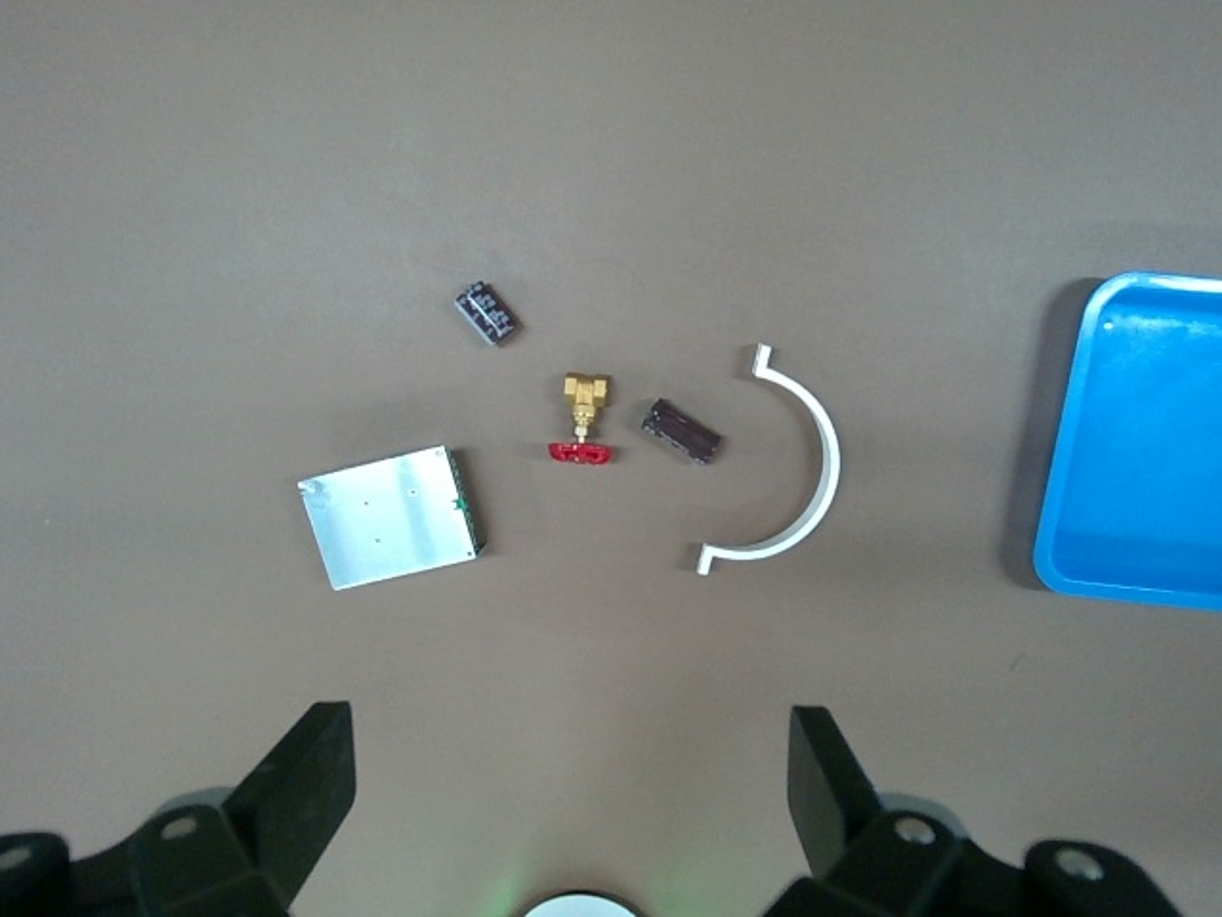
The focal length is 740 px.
<question>Measure the width of the metal plate near (388, 516) from the image. No need to be exact. Reply in plain English.</question>
<answer>The metal plate near (388, 516) has a width of 13 centimeters.</answer>
<question>The white curved clip near (753, 553) is how far from the brass valve near (583, 390)? No need to be exact. Reply in plain English.</question>
<answer>The Euclidean distance from the brass valve near (583, 390) to the white curved clip near (753, 553) measures 20 centimeters.</answer>
